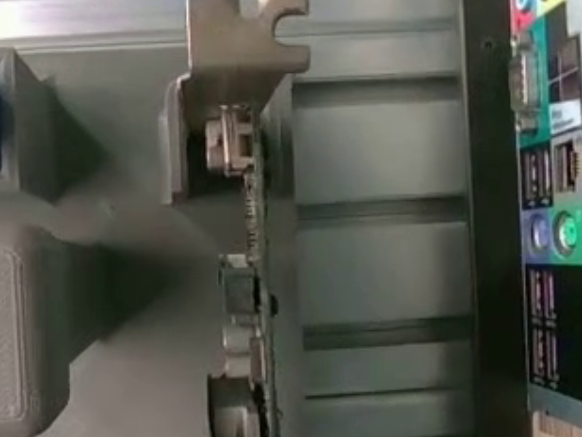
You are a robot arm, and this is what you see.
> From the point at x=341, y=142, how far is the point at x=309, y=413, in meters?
0.090 meters.
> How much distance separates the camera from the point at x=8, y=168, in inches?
7.5 inches.
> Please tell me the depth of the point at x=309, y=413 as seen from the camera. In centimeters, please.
24.3 centimeters.
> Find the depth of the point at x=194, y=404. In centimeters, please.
23.2 centimeters.
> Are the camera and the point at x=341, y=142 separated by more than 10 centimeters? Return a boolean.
True
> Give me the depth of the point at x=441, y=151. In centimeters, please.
25.3 centimeters.
